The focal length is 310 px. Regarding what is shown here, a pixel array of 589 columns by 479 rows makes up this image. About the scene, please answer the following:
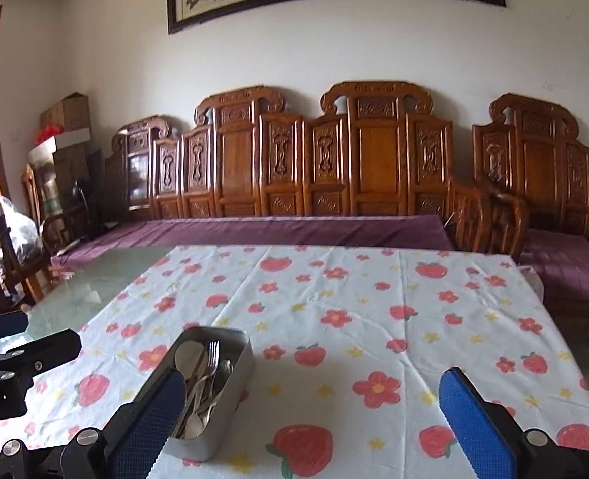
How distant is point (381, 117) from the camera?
52.49 inches

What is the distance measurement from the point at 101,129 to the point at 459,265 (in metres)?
2.28

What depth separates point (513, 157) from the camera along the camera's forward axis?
45.92 inches

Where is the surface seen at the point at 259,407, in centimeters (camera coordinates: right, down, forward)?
(-5.1, 22.6, 38.2)

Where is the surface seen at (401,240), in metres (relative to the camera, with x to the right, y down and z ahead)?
(0.393, -0.002, 1.108)

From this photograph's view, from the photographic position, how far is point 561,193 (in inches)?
43.01

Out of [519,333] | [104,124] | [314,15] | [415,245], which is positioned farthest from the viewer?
[104,124]

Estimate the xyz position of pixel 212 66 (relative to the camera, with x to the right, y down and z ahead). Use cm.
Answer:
(-45.6, -96.8, 150.8)

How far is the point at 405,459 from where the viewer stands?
0.28m

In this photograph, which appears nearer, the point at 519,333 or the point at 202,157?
the point at 519,333

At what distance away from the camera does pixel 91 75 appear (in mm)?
1706

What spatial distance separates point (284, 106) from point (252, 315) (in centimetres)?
119.9

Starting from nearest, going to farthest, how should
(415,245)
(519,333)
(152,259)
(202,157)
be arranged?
(519,333) → (152,259) → (415,245) → (202,157)

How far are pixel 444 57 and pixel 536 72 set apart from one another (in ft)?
1.62

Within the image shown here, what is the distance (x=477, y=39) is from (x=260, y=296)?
1516mm

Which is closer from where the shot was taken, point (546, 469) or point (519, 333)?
point (546, 469)

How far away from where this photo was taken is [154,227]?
1634mm

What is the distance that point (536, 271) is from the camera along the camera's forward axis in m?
0.76

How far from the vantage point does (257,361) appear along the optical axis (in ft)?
1.53

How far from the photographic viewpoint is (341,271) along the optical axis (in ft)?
2.37

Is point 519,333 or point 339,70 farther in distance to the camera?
point 339,70

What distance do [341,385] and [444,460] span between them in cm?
18.3

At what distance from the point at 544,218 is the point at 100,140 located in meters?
2.74
